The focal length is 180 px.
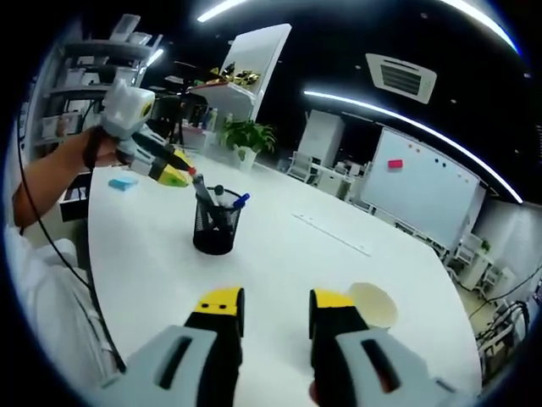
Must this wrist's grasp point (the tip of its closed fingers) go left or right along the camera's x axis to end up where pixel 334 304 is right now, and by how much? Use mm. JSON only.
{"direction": "right", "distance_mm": 19}

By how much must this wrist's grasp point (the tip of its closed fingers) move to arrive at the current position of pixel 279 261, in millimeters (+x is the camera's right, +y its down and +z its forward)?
(-9, 60, 217)

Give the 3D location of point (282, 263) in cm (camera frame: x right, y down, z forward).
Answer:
(0.7, 11.8, 34.1)

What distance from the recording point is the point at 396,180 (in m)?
1.06

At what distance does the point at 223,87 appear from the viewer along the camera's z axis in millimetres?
1036

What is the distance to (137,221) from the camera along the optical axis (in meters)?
0.29

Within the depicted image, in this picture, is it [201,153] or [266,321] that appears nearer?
[266,321]

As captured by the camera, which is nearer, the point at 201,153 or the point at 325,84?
the point at 201,153

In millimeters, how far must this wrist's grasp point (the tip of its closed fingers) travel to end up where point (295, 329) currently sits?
137

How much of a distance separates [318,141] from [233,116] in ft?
14.88

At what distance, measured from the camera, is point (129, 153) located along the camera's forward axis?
0.618 ft

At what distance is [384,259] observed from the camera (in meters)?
0.48

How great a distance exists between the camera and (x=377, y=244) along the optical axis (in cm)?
58.1

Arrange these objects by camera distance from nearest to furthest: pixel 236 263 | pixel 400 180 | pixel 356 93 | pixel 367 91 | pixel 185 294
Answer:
pixel 185 294, pixel 236 263, pixel 400 180, pixel 367 91, pixel 356 93

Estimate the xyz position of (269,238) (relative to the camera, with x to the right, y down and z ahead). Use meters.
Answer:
(-0.021, 0.083, 0.418)

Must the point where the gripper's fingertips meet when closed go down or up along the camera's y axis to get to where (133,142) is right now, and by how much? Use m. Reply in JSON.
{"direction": "up", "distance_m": 0.150}

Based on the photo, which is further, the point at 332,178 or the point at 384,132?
the point at 332,178

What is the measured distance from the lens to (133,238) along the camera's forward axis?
0.24m

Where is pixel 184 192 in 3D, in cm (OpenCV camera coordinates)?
(-29.3, -3.3, 49.8)

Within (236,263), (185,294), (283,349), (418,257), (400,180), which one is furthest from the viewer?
(400,180)

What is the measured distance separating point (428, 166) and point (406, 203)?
12.82 inches

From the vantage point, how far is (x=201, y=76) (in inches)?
37.93

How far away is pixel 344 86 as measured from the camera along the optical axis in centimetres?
305.3

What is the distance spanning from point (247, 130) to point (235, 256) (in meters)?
0.84

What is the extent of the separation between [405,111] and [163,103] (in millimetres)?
8010

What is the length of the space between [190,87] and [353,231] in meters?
1.69

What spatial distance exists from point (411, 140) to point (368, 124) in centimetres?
479.4
